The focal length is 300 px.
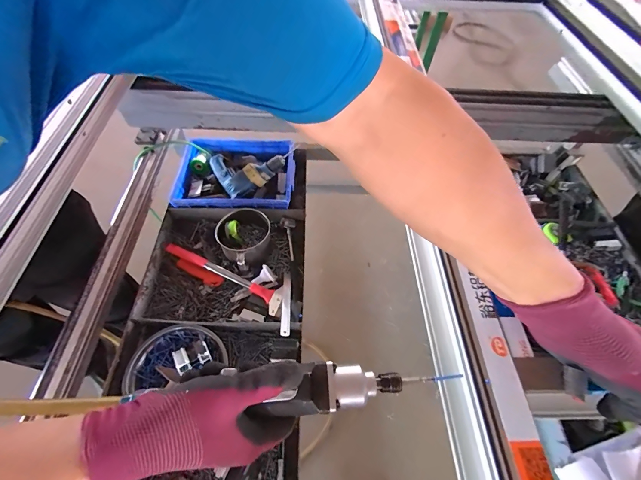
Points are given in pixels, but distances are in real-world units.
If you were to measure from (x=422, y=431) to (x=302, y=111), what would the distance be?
48.27 inches

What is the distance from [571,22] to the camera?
922 mm

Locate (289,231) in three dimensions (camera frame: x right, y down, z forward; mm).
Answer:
(-95, -26, 875)

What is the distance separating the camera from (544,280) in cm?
24.6

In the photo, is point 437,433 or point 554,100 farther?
point 437,433

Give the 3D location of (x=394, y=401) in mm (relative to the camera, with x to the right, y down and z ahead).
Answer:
(283, 626, 1146)

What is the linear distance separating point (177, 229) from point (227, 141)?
33.0 centimetres

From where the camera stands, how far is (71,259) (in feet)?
1.931

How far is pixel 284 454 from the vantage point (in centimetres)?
61.3

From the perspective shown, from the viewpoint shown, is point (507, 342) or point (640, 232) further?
point (640, 232)

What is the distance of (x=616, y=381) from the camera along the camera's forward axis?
9.68 inches

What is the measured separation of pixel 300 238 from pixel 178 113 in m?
0.461

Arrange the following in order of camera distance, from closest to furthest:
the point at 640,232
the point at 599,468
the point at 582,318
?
1. the point at 582,318
2. the point at 599,468
3. the point at 640,232

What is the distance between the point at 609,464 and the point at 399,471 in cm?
69.3

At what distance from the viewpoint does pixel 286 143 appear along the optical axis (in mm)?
982

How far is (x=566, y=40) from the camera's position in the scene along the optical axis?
3.139 ft

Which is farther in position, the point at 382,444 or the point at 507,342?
the point at 382,444

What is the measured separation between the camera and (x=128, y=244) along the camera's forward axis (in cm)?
65.2

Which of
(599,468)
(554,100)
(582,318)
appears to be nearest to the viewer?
(582,318)

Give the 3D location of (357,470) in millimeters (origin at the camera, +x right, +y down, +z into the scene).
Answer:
(125, 806, 1031)

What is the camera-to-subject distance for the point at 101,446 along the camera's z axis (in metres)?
0.207

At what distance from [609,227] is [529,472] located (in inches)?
40.04

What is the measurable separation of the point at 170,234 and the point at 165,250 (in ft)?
0.168
